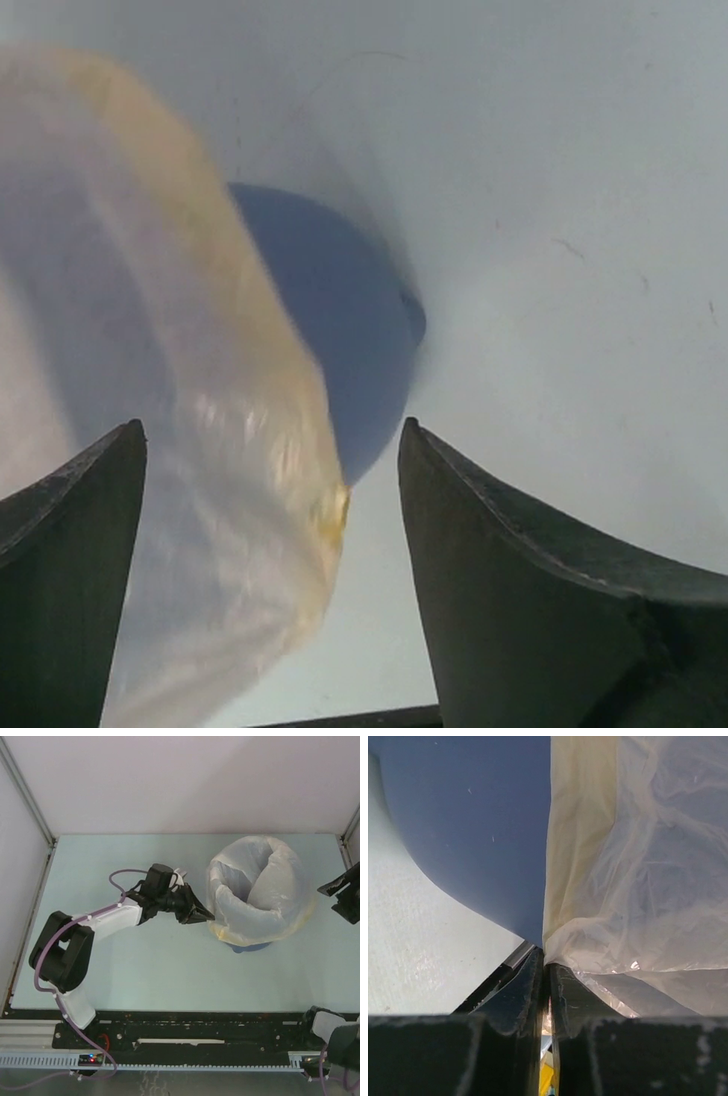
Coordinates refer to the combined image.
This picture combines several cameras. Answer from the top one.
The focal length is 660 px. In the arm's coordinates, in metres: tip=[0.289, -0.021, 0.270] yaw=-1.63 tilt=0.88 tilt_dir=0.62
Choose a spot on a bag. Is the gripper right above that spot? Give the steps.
Bag: at (9, 347)
Going straight down, the gripper lands at: (564, 303)
Offset right in the picture ≈ -0.082 m
Offset up in the picture ≈ 0.012 m, ignoring height (the point only appears below the landing spot because of the viewpoint)
Picture right, in the arm's axes = (cos(yaw), sin(yaw)) = (cos(-1.63), sin(-1.63)) = (-0.059, -0.998)
Picture up, in the arm's axes = (-sin(yaw), cos(yaw)) = (0.998, -0.059)
Move = offset right · picture right + offset up · picture up = -0.082 · (-0.059, -0.998) + 0.012 · (0.998, -0.059) = (0.017, 0.081) m
New position = tip + move = (0.289, -0.021) + (0.017, 0.081) = (0.306, 0.060) m
Distance to move = √(0.017² + 0.081²) = 0.083 m
Lined up (within 0.02 m)? 0.083 ≥ 0.02, so no
